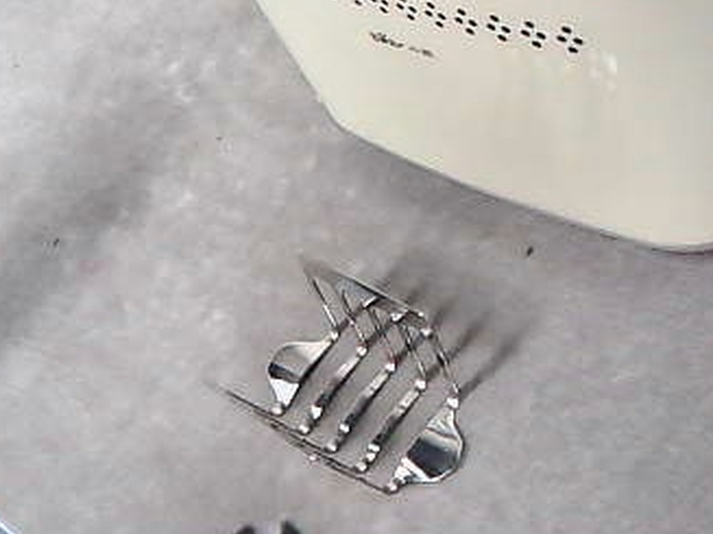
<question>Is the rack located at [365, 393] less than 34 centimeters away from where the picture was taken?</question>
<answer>no</answer>
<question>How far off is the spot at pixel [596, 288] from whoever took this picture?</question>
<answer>44.4 centimeters</answer>
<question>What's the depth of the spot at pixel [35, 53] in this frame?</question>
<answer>70.7 centimeters</answer>
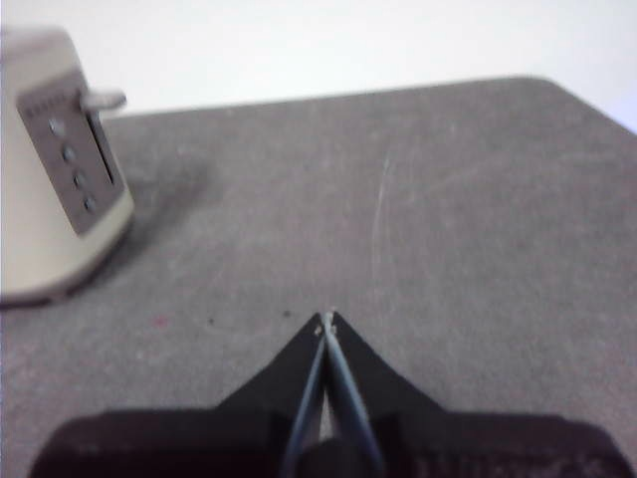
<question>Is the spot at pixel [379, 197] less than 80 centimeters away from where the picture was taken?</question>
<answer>yes</answer>
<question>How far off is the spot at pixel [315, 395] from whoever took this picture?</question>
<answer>10.2 centimeters</answer>
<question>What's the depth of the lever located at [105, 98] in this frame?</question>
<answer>33.2 centimeters</answer>
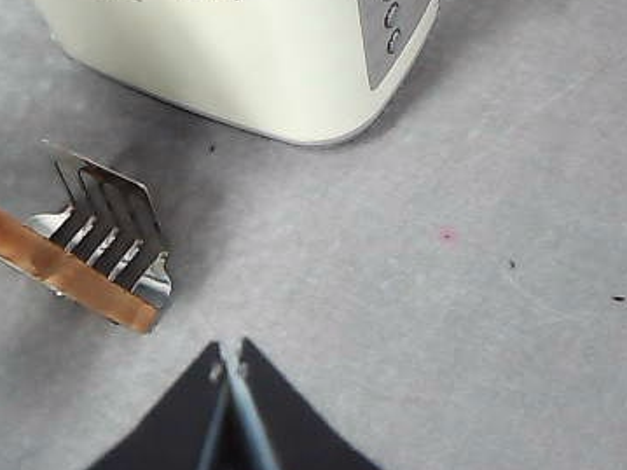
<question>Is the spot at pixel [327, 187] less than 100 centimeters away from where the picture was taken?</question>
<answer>yes</answer>
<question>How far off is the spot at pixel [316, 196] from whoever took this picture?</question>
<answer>47.1 centimeters</answer>
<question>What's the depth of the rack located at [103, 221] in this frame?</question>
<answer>47.1 centimeters</answer>
